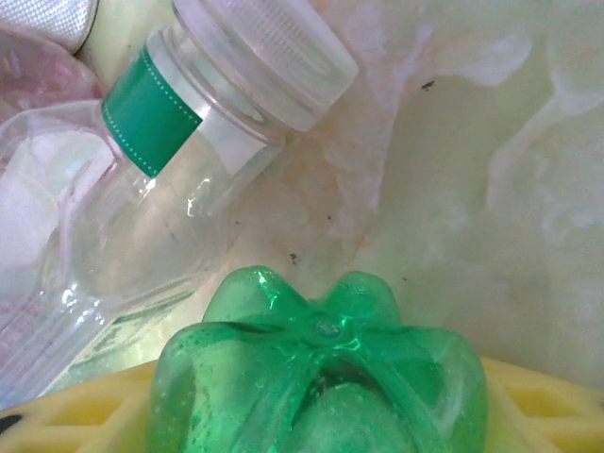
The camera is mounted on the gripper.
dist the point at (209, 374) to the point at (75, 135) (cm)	6
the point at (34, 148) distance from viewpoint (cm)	9
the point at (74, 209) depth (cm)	8
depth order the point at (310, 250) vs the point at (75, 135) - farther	point at (310, 250)
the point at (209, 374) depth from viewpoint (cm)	6
